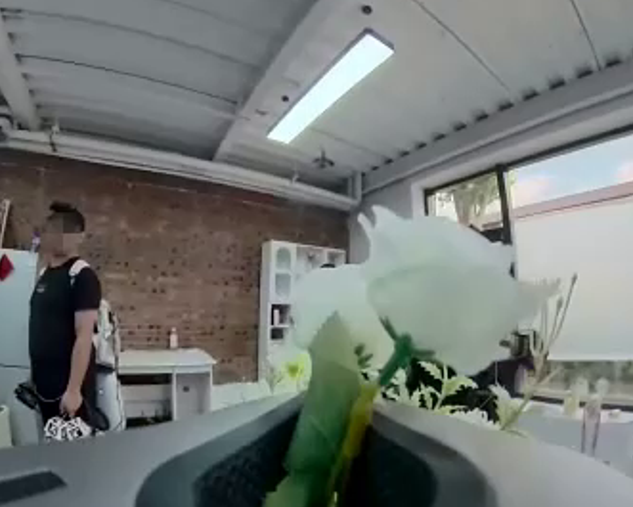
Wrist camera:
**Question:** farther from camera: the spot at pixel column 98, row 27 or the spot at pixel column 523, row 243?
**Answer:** spot at pixel column 523, row 243

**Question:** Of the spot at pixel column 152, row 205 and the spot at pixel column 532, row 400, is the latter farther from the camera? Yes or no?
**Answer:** no

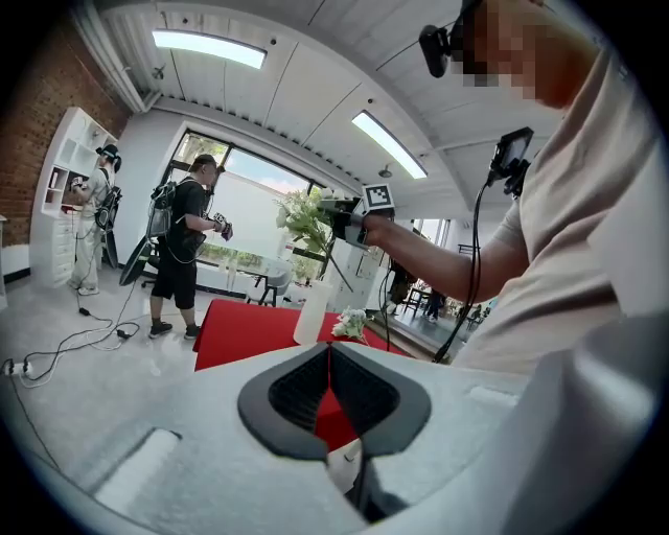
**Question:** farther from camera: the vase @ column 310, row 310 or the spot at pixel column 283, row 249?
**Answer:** spot at pixel column 283, row 249

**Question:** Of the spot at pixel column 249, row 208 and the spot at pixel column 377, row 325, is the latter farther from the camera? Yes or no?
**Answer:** yes

